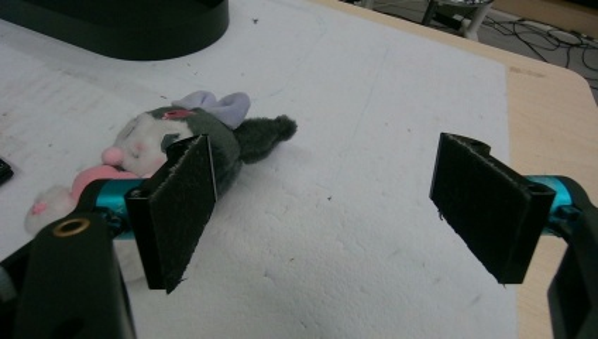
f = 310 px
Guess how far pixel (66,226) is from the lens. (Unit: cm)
around 6.7 cm

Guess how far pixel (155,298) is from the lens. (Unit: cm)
around 15.2 cm

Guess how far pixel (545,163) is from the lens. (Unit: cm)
around 23.8 cm

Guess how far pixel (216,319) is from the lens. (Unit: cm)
around 14.9 cm

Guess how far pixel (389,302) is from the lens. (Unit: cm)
around 16.3 cm

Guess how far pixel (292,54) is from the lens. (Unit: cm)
around 29.8 cm

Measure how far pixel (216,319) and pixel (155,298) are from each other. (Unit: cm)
around 3.3 cm

